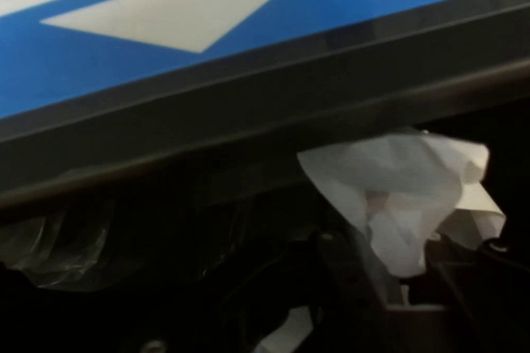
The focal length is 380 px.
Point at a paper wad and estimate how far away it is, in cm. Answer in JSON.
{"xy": [403, 185], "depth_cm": 11.5}
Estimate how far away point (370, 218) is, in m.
0.12
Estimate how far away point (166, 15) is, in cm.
11.3
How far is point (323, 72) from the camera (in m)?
0.10
